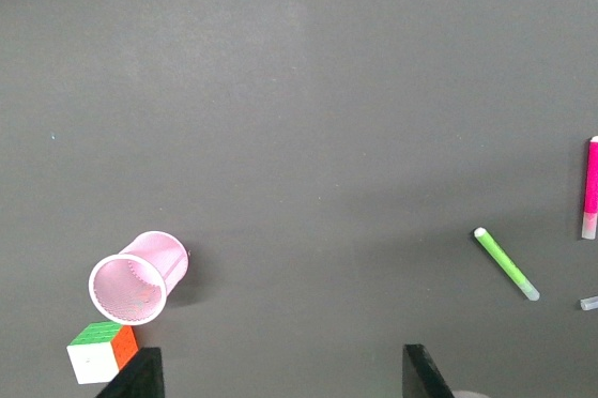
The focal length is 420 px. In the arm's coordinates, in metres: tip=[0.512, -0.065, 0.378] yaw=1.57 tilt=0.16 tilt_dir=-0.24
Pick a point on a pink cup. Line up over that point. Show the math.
Pink cup: at (136, 276)
Spot straight below the gripper: (313, 191)
Gap right in the image ≈ -0.235 m
Gap up in the image ≈ -0.105 m
Image right, in the arm's axes = (cos(yaw), sin(yaw)) = (cos(1.57), sin(1.57)) = (0.001, 1.000)
Image up, in the arm's axes = (-sin(yaw), cos(yaw)) = (-1.000, 0.001)
Move = gap right × image right + gap up × image up = -0.235 × (0.001, 1.000) + (-0.105) × (-1.000, 0.001) = (0.105, -0.235) m
Target = tip + move = (0.512, -0.065) + (0.105, -0.235) = (0.617, -0.300) m
Distance to move = √(0.105² + (-0.235)²) = 0.257 m
Lined up to begin with (within 0.02 m)? 0.257 ≥ 0.02, so no
